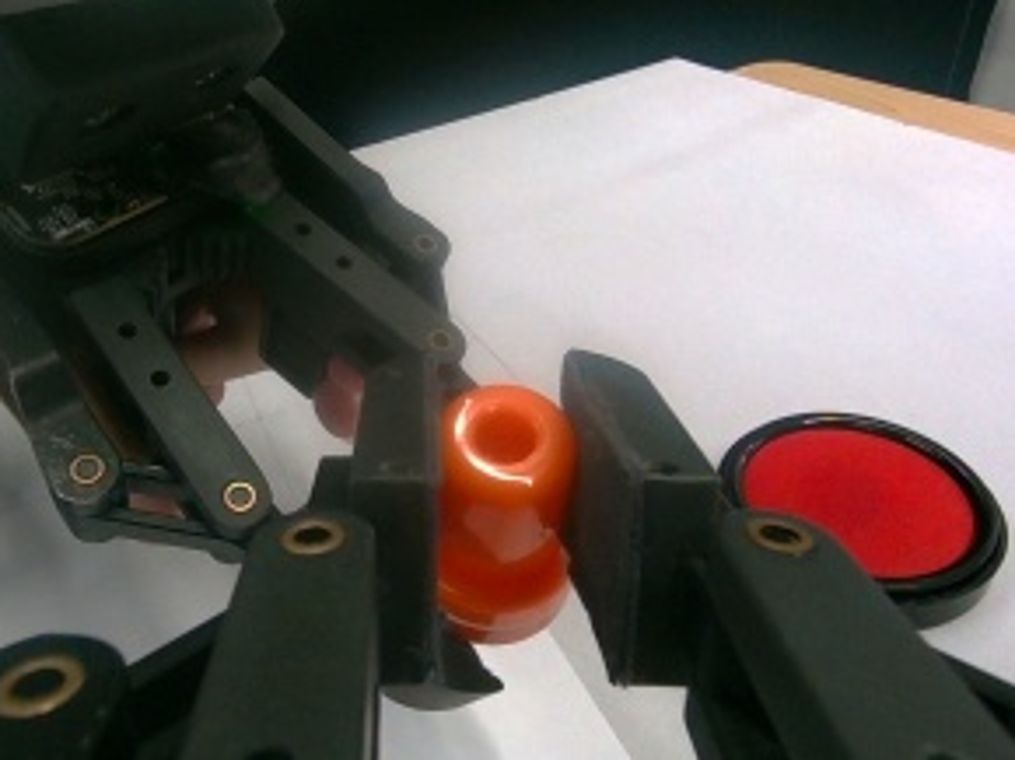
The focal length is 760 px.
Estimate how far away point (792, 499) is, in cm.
20.5
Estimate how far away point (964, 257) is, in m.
0.31
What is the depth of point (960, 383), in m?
0.25
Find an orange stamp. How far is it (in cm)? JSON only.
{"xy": [498, 502], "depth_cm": 9.1}
